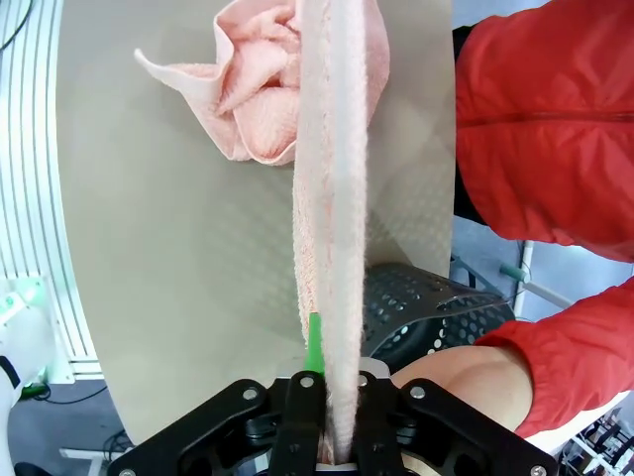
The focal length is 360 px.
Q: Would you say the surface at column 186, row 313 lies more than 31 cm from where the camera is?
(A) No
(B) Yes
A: B
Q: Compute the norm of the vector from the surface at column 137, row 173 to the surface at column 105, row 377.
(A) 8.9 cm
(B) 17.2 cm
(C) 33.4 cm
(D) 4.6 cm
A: C
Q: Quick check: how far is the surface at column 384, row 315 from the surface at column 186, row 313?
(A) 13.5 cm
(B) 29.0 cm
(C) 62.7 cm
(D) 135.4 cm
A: B
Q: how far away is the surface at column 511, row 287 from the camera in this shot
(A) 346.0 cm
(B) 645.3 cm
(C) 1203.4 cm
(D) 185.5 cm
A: D
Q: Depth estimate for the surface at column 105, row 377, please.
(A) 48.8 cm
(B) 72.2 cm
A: A
